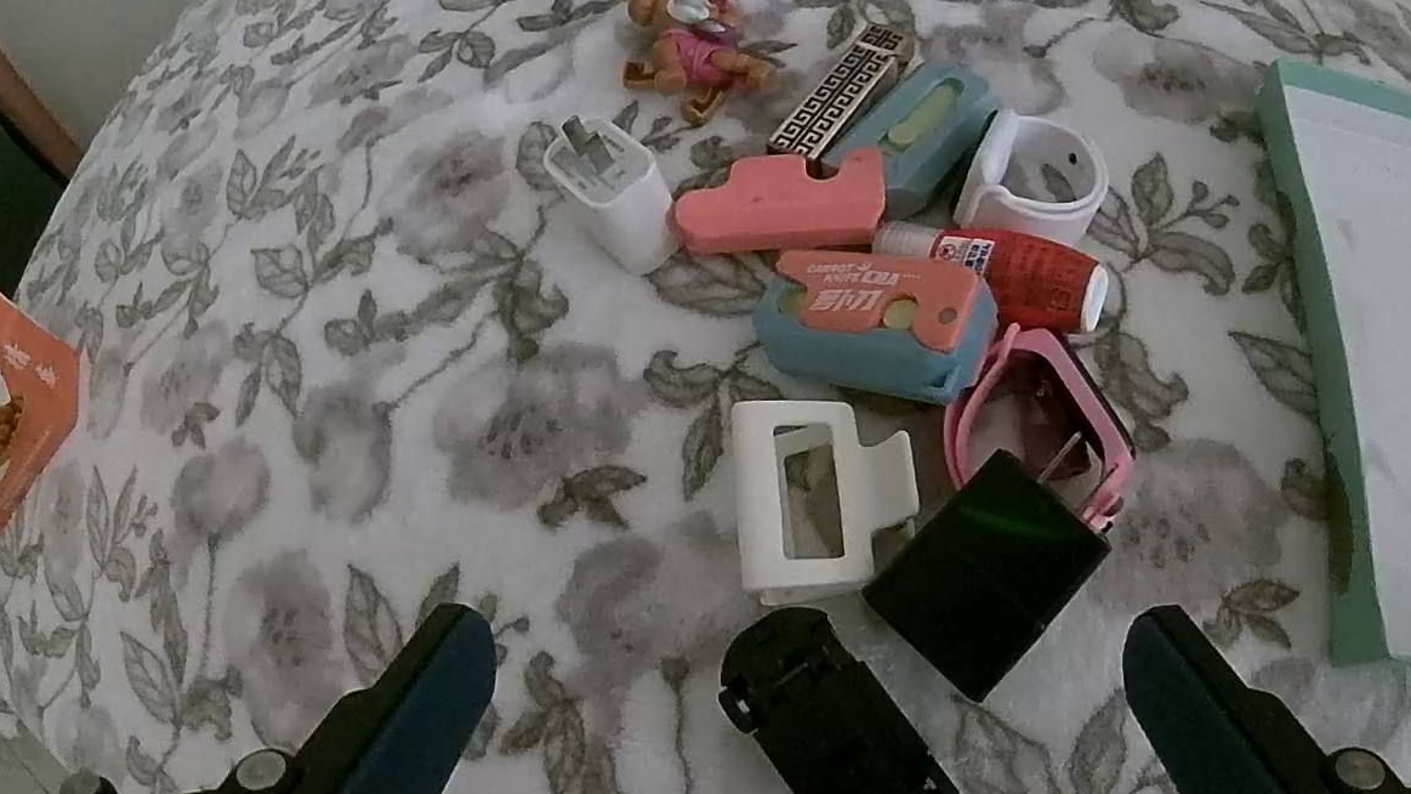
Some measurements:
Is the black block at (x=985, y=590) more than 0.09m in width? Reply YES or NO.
NO
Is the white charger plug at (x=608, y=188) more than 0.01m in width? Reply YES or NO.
YES
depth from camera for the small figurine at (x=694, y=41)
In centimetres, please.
27
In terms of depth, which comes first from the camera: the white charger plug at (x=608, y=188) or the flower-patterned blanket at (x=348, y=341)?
white charger plug
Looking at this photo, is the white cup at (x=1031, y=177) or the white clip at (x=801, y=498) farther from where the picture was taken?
white cup
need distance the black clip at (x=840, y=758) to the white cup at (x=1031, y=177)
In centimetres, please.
20
